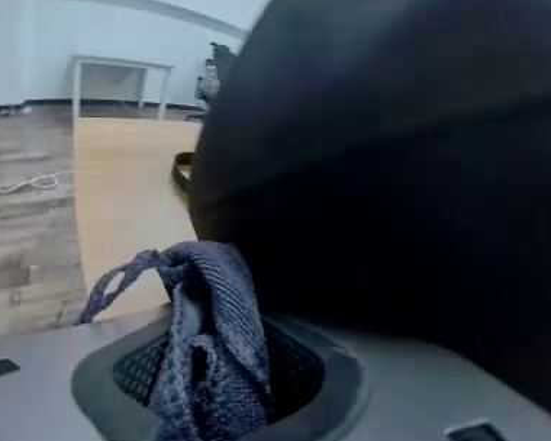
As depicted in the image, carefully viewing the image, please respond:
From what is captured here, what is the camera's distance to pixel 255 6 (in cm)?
247.7

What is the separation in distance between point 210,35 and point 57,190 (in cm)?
299.5

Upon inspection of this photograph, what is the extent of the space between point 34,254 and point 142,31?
289.7 centimetres

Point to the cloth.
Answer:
[208,334]

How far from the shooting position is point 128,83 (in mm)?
2193

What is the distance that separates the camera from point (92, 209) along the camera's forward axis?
0.610ft

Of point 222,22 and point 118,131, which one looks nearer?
point 118,131

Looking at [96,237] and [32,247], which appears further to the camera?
[32,247]

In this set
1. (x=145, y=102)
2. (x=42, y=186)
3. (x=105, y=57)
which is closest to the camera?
(x=42, y=186)

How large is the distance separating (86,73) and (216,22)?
1.993 m

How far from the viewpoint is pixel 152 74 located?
7.685ft

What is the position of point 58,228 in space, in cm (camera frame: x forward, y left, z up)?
(81.5, 113.1, -8.1)

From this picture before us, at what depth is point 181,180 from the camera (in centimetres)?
27.8

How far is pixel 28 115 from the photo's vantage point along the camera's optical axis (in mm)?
1265

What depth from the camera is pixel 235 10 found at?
2.354 metres

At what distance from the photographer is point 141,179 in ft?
0.853

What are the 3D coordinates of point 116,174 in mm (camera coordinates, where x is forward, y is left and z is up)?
(244, 215, 59)

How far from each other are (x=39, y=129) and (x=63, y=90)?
900mm
